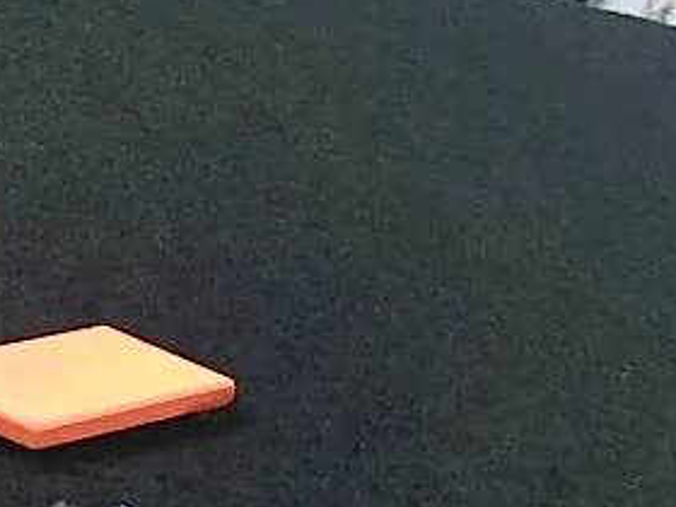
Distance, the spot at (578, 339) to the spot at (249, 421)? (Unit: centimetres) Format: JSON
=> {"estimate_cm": 9.4}
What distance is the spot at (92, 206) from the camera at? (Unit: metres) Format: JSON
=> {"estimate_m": 0.286}
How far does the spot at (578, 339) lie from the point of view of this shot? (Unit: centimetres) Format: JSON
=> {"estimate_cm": 29.3}
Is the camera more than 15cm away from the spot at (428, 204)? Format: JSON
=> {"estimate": true}
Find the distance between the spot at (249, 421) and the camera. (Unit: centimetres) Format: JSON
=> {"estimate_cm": 24.6}
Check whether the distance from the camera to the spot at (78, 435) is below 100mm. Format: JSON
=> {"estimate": false}
